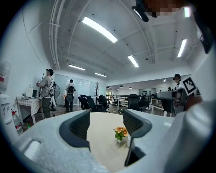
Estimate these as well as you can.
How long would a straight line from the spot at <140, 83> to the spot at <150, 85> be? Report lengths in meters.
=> roughly 1.16 meters
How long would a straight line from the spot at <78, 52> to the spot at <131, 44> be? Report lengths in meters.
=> roughly 3.35 meters
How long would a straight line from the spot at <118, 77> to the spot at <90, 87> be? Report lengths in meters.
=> roughly 3.02 meters
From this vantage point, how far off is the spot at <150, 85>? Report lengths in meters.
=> roughly 4.43 meters
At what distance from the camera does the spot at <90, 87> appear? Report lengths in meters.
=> roughly 5.02 meters
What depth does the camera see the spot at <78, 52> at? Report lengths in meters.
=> roughly 2.84 meters
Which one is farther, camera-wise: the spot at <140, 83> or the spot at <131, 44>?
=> the spot at <140, 83>
